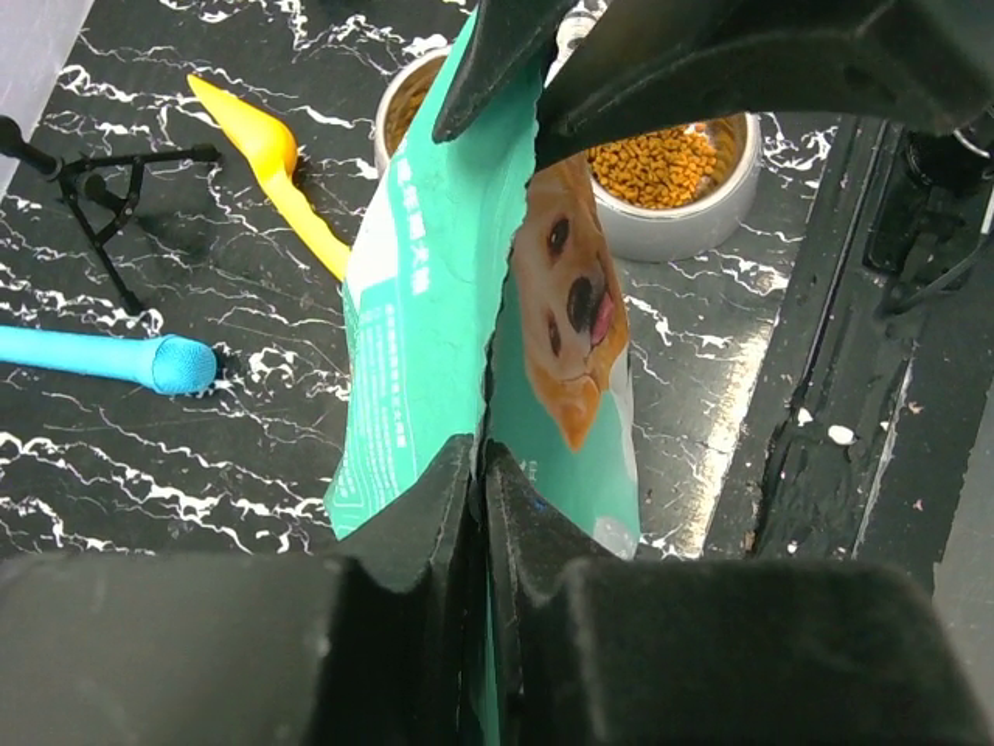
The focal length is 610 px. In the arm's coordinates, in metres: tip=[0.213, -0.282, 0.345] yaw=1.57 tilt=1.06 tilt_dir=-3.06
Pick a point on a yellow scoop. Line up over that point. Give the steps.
Yellow scoop: pixel (257, 132)
Where the gripper would land: (540, 477)
Gap right in the picture ≈ -0.222 m
Gap up in the picture ≈ 0.273 m
Picture right, in the arm's axes = (cos(yaw), sin(yaw)) = (cos(1.57), sin(1.57)) = (0.001, 1.000)
Picture up, in the arm's axes = (-sin(yaw), cos(yaw)) = (-1.000, 0.001)
Move = gap right * picture right + gap up * picture up = -0.222 * (0.001, 1.000) + 0.273 * (-1.000, 0.001) = (-0.273, -0.222) m
Target = tip + move = (0.213, -0.282) + (-0.273, -0.222) = (-0.060, -0.504) m
Length of the move = sqrt((-0.273)^2 + (-0.222)^2) = 0.352 m
Lined up to begin with (within 0.02 m)? 0.352 >= 0.02, so no
